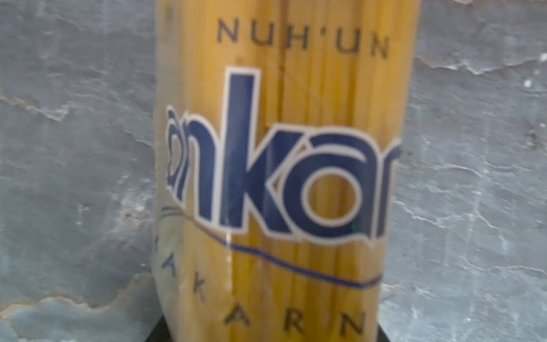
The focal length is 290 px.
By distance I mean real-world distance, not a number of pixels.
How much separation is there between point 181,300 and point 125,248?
0.139ft

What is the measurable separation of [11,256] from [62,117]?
0.046 m

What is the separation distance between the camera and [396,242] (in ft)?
0.347

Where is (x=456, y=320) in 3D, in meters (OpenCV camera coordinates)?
(0.067, 0.051, 0.115)

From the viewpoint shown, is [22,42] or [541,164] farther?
[541,164]

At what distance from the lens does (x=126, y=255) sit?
0.097 m

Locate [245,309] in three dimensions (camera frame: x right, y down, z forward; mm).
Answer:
(-5, 24, 58)

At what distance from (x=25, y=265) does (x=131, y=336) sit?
4.1cm

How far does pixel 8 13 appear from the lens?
3.07 inches

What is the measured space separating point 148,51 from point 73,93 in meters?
0.026

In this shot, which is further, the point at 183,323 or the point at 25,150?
the point at 25,150

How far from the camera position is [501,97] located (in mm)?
98

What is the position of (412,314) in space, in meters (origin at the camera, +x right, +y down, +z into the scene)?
(0.051, 0.048, 0.112)

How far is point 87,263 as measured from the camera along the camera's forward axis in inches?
3.80

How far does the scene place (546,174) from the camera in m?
0.106

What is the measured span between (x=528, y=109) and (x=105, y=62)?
142 millimetres

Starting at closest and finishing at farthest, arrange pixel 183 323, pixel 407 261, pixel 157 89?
pixel 183 323
pixel 157 89
pixel 407 261

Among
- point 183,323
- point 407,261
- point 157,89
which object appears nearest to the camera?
point 183,323

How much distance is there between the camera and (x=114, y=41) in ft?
0.270

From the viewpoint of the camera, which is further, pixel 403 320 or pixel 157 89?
pixel 403 320

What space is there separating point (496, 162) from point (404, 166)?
0.033 m

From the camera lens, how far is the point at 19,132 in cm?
8.6

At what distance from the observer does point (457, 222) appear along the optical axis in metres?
0.106
